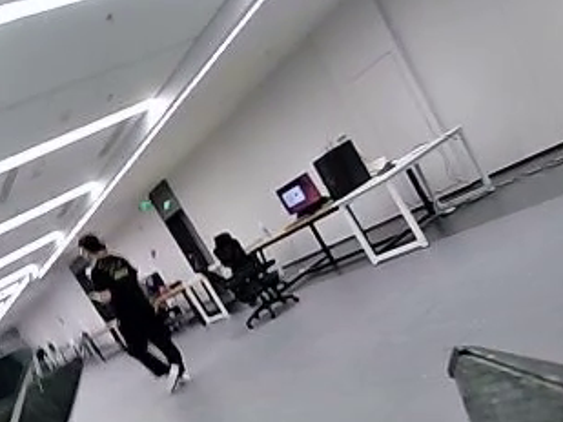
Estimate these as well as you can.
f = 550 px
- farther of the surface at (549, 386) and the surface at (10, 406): surface at (10, 406)
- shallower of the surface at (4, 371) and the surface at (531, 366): surface at (531, 366)
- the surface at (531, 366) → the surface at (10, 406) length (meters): 0.123
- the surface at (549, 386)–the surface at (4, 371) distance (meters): 0.131
